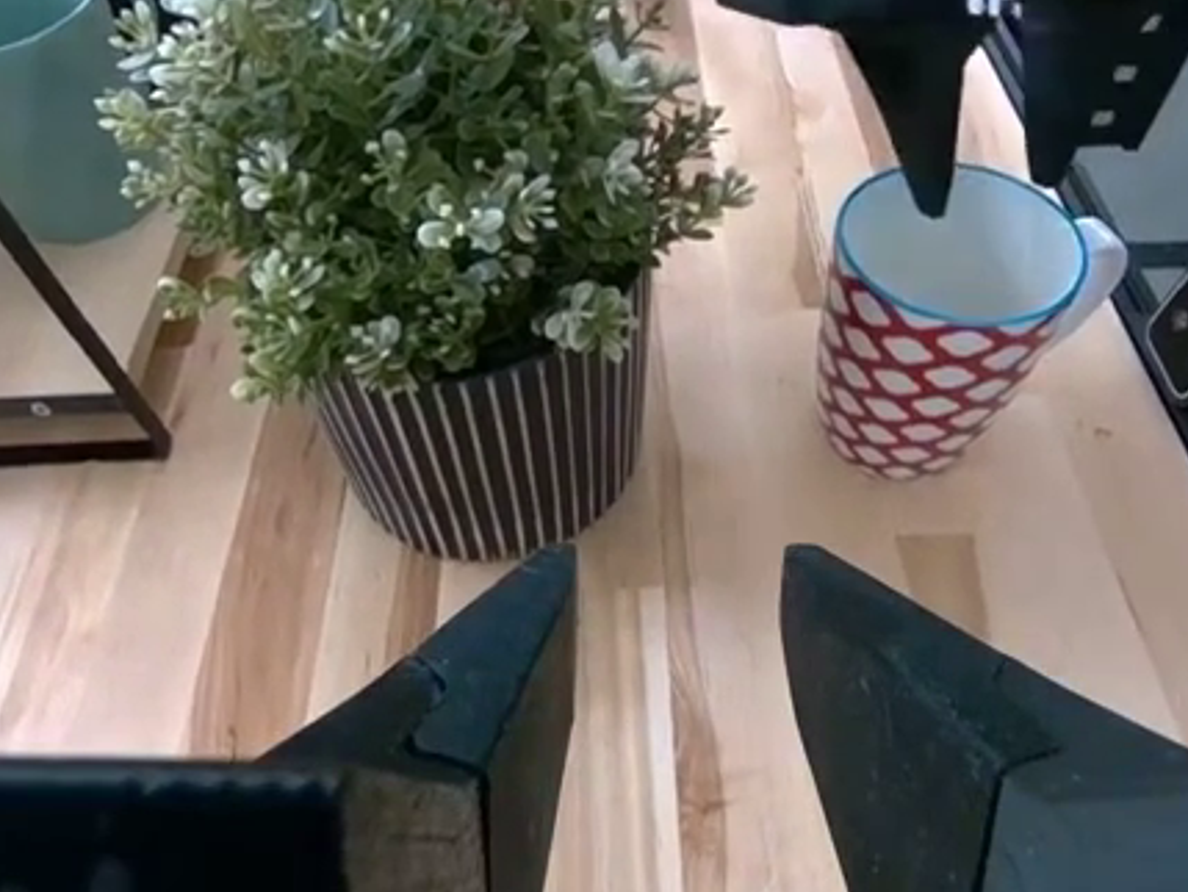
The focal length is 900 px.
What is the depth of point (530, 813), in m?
0.075
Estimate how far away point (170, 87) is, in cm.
21.6
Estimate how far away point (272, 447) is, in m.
0.397
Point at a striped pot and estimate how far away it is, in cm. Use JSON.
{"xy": [480, 450], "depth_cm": 29.5}
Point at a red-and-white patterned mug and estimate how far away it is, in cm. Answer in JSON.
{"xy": [945, 325], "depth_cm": 28.9}
